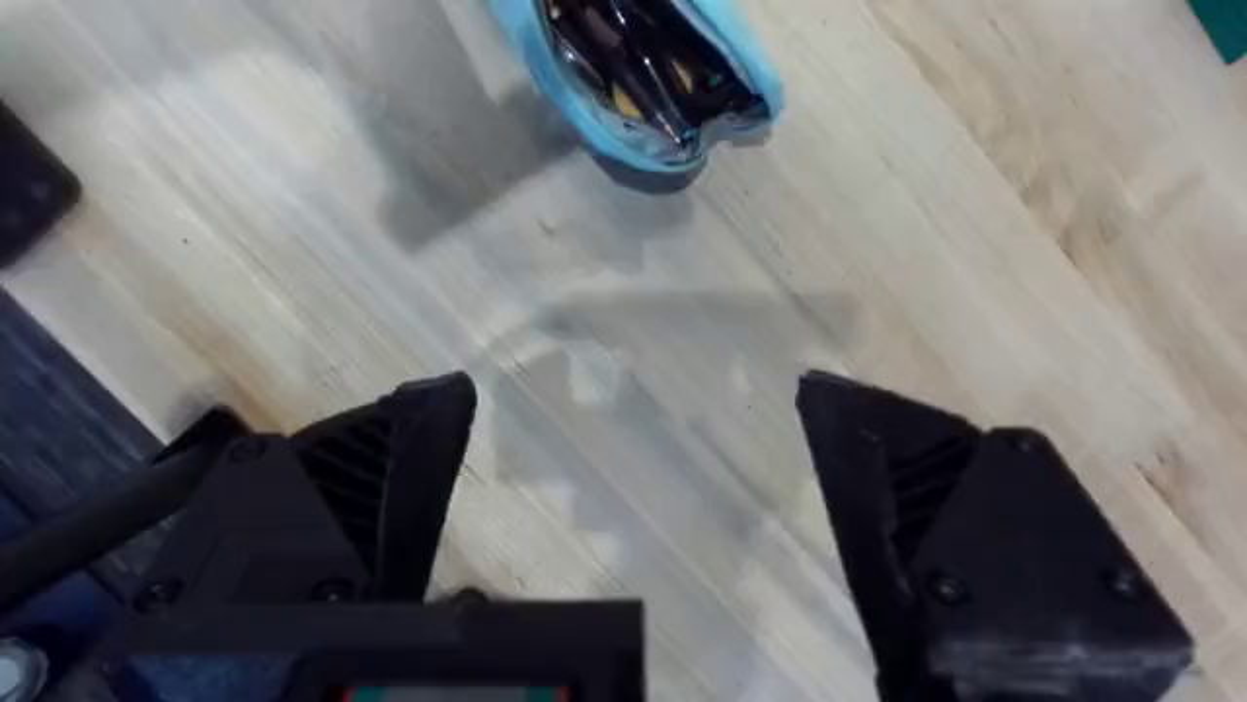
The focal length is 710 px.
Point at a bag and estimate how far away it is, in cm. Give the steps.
Position in the image: (634, 80)
Endpoints: (542, 95), (782, 95)
Size in pixels = 782 − 542 = 240 px
Actual size ≈ 10.9 cm
Distance = focal length × actual size / size in pixels = 710 × 10.9 / 240 = 32.2 cm
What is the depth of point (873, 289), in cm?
40.6
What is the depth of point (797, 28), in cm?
38.8
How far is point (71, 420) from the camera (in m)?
1.23
